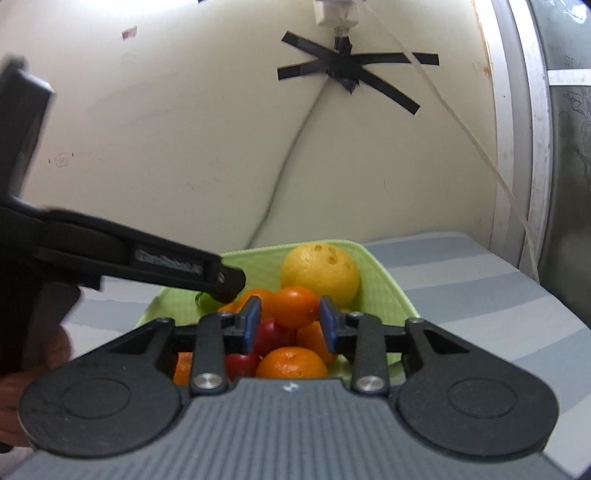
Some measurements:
Q1. Please tell me the depth of the spot at pixel [471, 126] as seen from the camera. Give it in m. Answer in a sentence.
A1. From the look of it, the spot at pixel [471, 126] is 0.321 m from the camera.

Q2. Which of the two, the spot at pixel [347, 285] or the spot at pixel [128, 238], is further from the camera? Answer in a sentence.
A2. Between the spot at pixel [347, 285] and the spot at pixel [128, 238], the object deeper in the scene is the spot at pixel [347, 285].

Q3. Would the spot at pixel [451, 340] be farther from the viewpoint than the spot at pixel [130, 185]?
A3. no

Q4. Are the camera and the spot at pixel [249, 171] more than 0.2 m apart?
A4. yes

Q5. The spot at pixel [451, 340] is how far from the spot at pixel [128, 238]? Give it in m. Answer in a sentence.
A5. The 3D distance between the spot at pixel [128, 238] and the spot at pixel [451, 340] comes to 0.115 m.

Q6. is the camera less than 0.2 m away from the spot at pixel [355, 10]
A6. no

